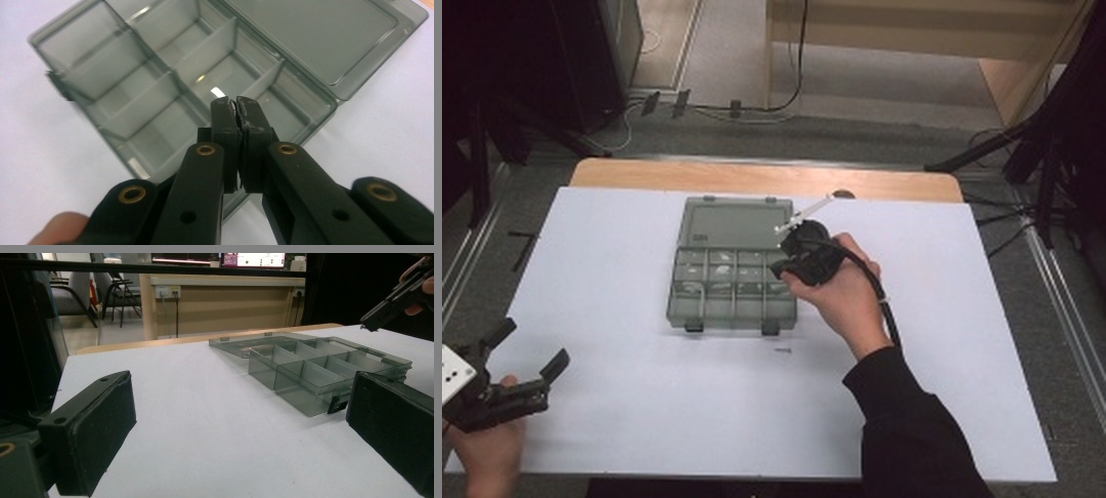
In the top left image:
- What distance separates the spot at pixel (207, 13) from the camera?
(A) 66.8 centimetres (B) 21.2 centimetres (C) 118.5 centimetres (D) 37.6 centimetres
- B
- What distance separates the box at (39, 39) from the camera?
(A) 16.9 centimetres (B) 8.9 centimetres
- A
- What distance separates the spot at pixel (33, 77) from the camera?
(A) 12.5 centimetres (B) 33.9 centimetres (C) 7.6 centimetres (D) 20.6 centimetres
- D
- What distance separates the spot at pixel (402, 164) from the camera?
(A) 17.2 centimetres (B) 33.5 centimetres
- A
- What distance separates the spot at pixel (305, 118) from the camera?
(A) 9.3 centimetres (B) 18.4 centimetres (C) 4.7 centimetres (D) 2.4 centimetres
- B
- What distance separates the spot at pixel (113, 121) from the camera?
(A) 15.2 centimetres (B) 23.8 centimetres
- A
